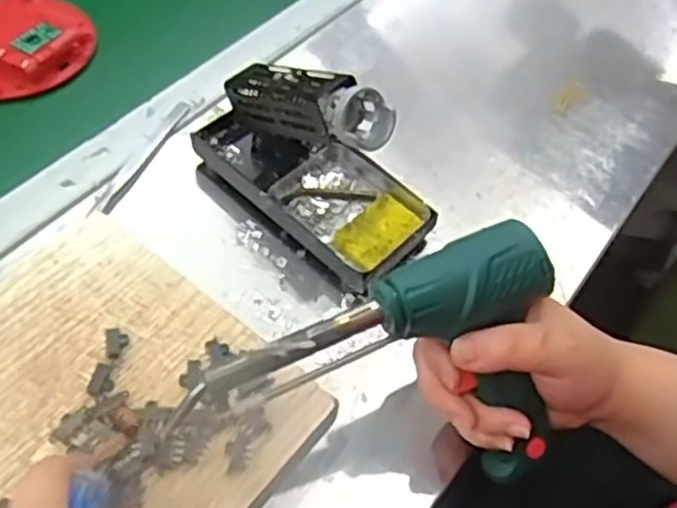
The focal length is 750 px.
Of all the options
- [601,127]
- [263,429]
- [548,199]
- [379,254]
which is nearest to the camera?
[263,429]

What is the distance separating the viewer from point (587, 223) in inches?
20.64

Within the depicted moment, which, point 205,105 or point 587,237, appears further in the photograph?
point 205,105

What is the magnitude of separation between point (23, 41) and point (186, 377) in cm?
31.3

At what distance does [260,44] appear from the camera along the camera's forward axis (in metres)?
0.606

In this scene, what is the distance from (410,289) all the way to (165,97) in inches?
11.77

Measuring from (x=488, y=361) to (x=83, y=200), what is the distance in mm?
298

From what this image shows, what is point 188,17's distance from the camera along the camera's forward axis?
87.8cm

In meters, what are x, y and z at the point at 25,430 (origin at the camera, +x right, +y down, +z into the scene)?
(-0.160, 0.089, 0.407)

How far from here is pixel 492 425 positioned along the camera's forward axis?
1.303 ft

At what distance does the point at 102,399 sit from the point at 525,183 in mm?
318

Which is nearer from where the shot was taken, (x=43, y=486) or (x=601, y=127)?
(x=43, y=486)

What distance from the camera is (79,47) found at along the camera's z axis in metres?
0.583

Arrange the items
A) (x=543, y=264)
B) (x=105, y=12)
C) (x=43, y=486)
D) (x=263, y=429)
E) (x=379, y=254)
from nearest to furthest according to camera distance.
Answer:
1. (x=43, y=486)
2. (x=543, y=264)
3. (x=263, y=429)
4. (x=379, y=254)
5. (x=105, y=12)

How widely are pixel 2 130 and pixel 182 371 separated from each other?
0.484 meters

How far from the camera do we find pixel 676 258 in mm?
1048

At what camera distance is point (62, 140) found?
83.0 centimetres

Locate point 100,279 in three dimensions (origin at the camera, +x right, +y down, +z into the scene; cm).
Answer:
(-14.2, 1.4, 46.1)

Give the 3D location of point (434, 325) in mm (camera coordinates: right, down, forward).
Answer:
(47, 34, 365)

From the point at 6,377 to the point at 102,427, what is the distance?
0.063m

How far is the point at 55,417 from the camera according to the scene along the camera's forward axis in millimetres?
410

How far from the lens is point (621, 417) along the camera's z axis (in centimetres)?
41.4
